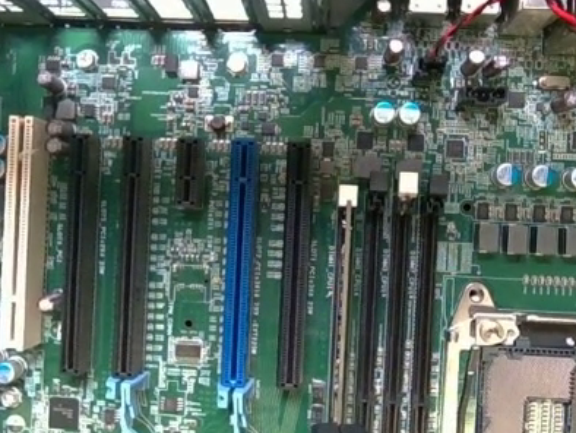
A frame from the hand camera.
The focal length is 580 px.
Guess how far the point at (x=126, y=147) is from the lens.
21.3 centimeters.
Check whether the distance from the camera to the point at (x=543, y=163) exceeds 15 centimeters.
Yes.
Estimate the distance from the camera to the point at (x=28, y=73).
22.5 centimeters.
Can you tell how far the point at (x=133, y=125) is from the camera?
22.3 centimeters.
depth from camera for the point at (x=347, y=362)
21.4 centimeters.
